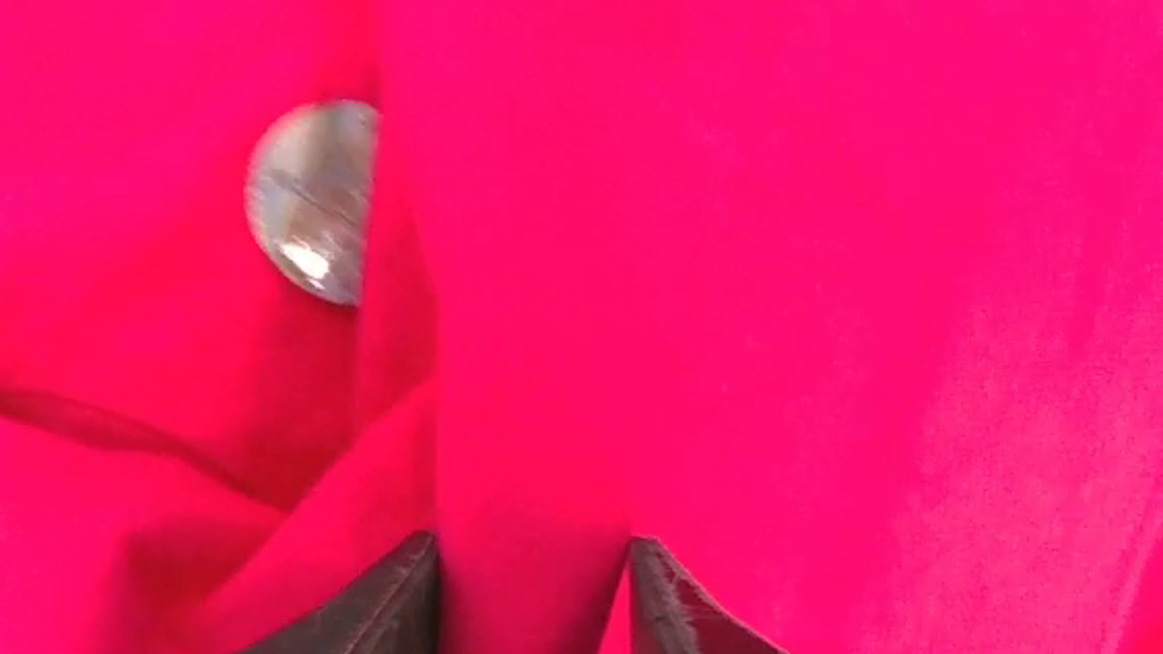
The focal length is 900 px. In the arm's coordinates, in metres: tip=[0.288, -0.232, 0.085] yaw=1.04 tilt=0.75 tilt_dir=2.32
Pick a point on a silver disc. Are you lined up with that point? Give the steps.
Silver disc: at (312, 199)
Going straight down, the gripper lands at: (537, 553)
Offset right in the image ≈ -0.036 m
Offset up in the image ≈ 0.063 m
Image right, in the arm's axes = (cos(yaw), sin(yaw)) = (cos(1.04), sin(1.04)) = (0.506, 0.862)
Image up, in the arm's axes = (-sin(yaw), cos(yaw)) = (-0.862, 0.506)
Move = offset right × image right + offset up × image up = -0.036 × (0.506, 0.862) + 0.063 × (-0.862, 0.506) = (-0.073, 0.001) m
Goal = tip + move = (0.288, -0.232) + (-0.073, 0.001) = (0.215, -0.231) m
Distance to move = √((-0.073)² + 0.001²) = 0.073 m
Lined up (within 0.02 m)? 0.073 ≥ 0.02, so no
